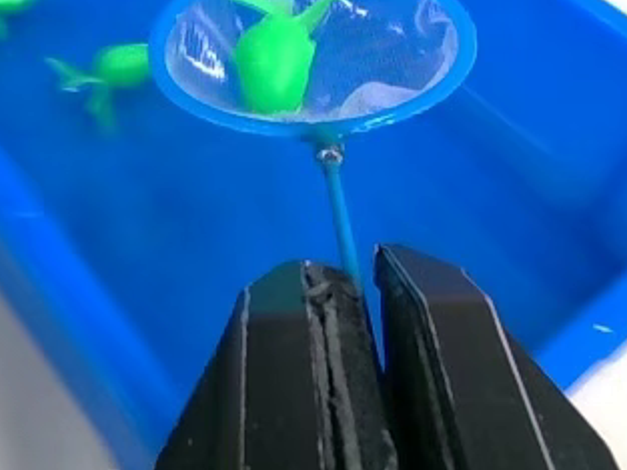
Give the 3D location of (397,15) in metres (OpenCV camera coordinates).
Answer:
(0.021, -0.055, 0.194)

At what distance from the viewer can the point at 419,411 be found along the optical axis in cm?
6.7

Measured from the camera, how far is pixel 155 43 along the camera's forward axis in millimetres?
181

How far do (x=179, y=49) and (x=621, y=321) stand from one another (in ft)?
0.395

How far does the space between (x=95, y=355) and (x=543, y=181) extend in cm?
18.9

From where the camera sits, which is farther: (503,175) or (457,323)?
(503,175)

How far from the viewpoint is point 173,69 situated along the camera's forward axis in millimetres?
177

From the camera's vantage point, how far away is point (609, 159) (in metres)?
0.264

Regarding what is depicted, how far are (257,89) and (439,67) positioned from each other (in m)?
0.043

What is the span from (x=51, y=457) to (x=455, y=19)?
158mm

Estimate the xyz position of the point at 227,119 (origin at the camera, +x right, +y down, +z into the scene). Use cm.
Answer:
(-1.9, -2.5, 17.1)

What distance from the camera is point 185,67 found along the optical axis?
0.181 m

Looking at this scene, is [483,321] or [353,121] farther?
[353,121]

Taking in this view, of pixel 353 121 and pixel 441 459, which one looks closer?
pixel 441 459

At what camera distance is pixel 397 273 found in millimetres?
81

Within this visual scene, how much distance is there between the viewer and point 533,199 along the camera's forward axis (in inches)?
11.24

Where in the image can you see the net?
(311, 43)

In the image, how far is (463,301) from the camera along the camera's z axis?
0.074 m
